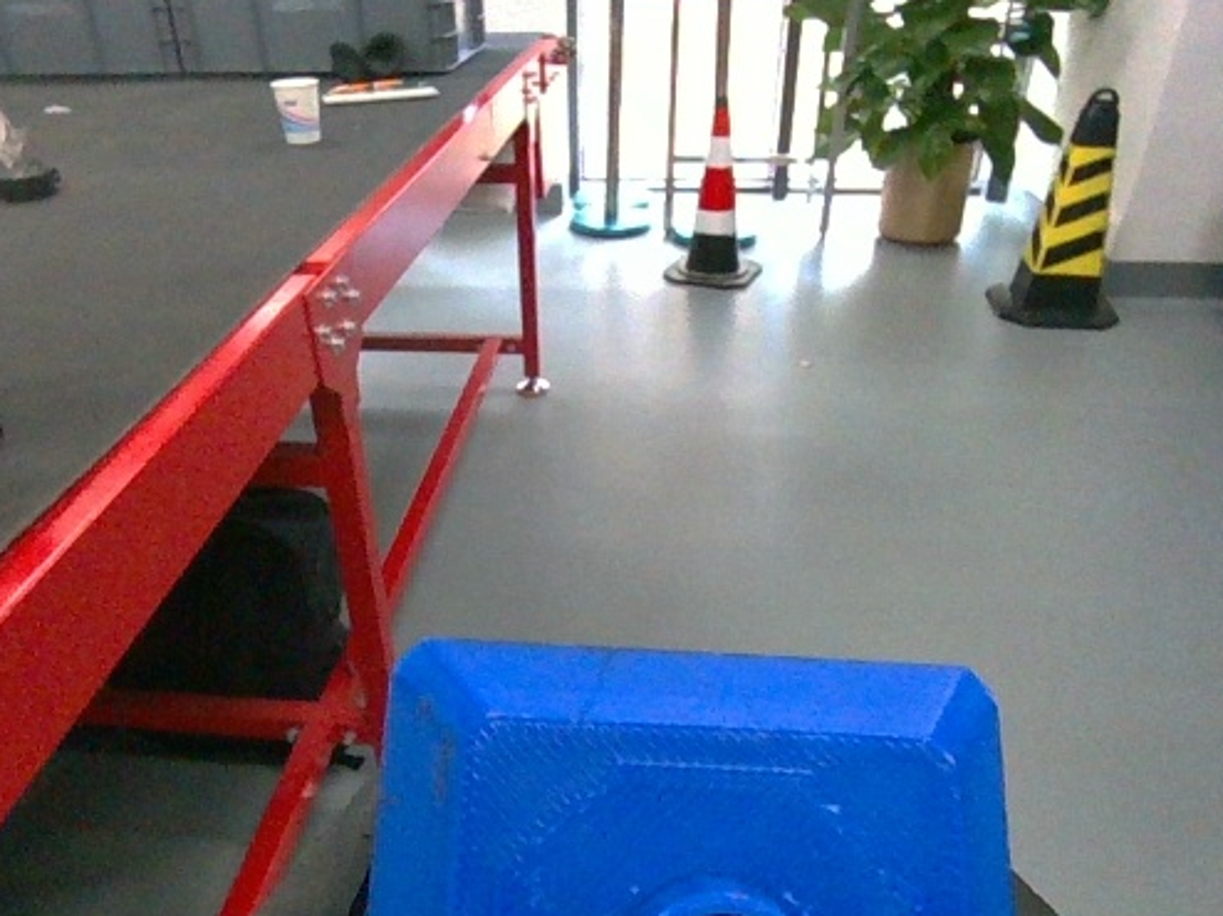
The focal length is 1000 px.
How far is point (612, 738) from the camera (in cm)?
6.5
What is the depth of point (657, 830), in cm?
6.5
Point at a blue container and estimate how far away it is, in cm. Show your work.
Location: (691, 887)
Edges: (372, 881), (1008, 881)
Span in pixels = 1008 - 372 = 636 px
Physical span: about 4.3 cm
Depth = focal length * physical span / span in pixels = 1000 * 4.3 / 636 = 6.8 cm
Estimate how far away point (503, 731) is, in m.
0.065
